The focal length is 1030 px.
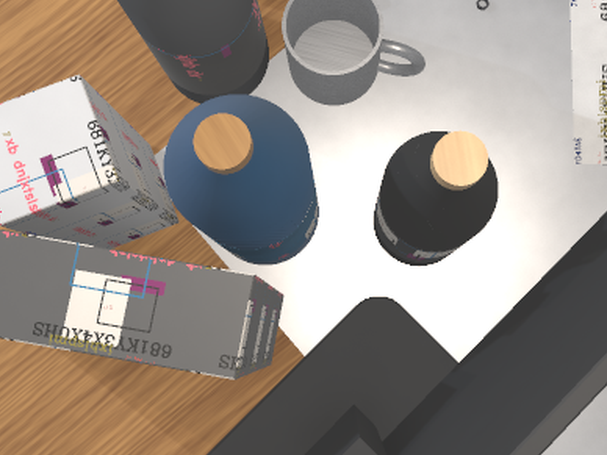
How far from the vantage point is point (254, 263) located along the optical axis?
32.99 inches

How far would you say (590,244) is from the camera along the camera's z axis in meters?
0.651

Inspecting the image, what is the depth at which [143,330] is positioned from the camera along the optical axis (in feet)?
1.840

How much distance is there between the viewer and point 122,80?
0.869 m

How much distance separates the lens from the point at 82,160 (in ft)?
2.050

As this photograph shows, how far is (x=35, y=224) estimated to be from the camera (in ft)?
2.151

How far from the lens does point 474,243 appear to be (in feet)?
2.766

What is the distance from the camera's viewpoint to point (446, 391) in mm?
650
